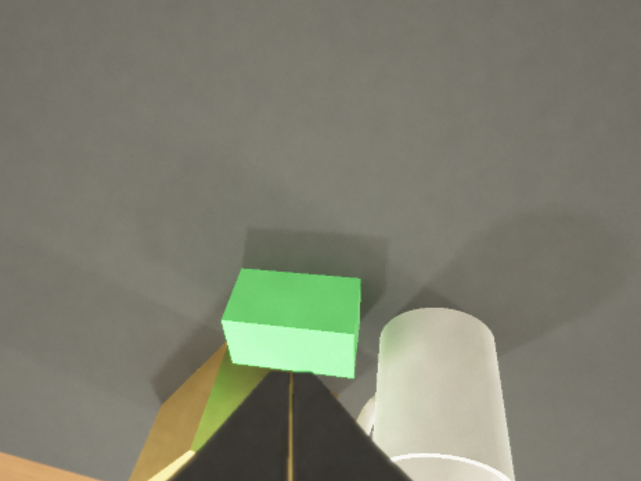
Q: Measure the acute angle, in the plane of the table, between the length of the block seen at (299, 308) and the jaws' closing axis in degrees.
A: 5 degrees
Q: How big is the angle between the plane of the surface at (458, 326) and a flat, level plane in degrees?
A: 90 degrees
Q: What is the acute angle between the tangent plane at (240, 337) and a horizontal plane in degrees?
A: 0 degrees
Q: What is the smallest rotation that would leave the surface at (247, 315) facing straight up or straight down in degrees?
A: 89 degrees
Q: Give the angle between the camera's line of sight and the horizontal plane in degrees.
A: 48 degrees
